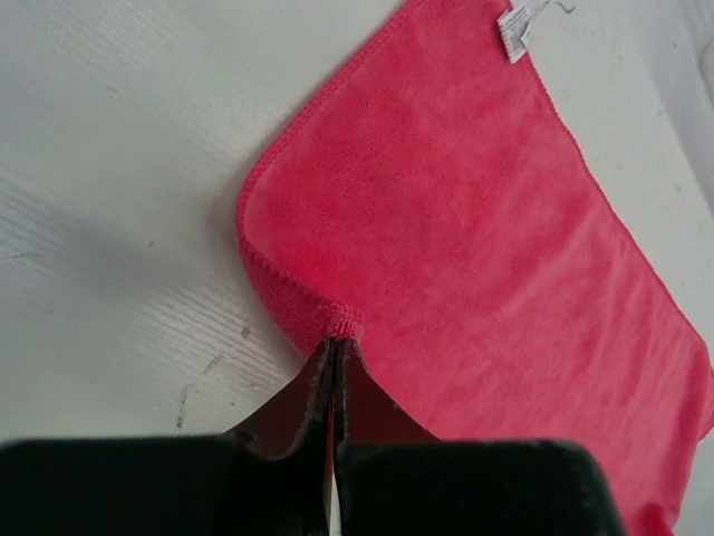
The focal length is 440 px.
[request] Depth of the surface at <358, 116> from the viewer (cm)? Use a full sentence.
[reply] From the viewpoint of this photo, the surface at <358, 116> is 21.5 centimetres away.
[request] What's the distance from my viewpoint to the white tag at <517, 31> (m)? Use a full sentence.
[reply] From where the picture was taken, the white tag at <517, 31> is about 0.243 metres away.
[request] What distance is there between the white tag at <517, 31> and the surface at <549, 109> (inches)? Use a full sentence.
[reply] A straight line from the white tag at <517, 31> to the surface at <549, 109> would be 2.1 inches long.
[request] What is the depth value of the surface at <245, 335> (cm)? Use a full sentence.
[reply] Along the camera's viewing axis, the surface at <245, 335> is 21.8 centimetres out.
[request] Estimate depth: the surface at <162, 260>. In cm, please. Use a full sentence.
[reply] From the lens, the surface at <162, 260> is about 19.1 centimetres away.
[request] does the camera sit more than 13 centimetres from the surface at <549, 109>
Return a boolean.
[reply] true
